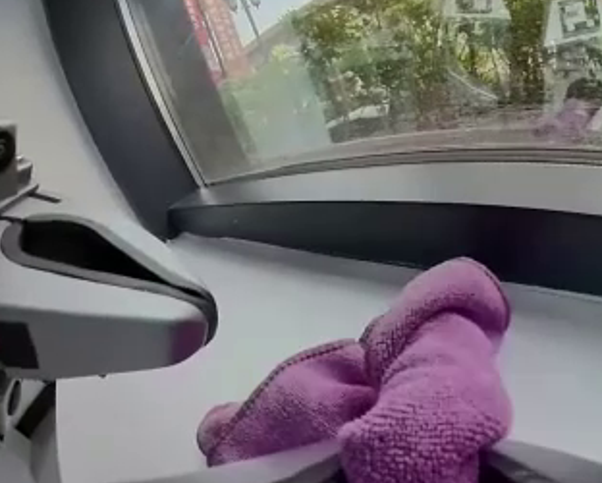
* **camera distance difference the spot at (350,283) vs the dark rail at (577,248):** 122 millimeters.
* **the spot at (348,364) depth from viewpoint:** 114 millimeters.
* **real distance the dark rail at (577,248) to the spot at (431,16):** 196 millimeters.
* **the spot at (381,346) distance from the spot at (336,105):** 264 millimeters.
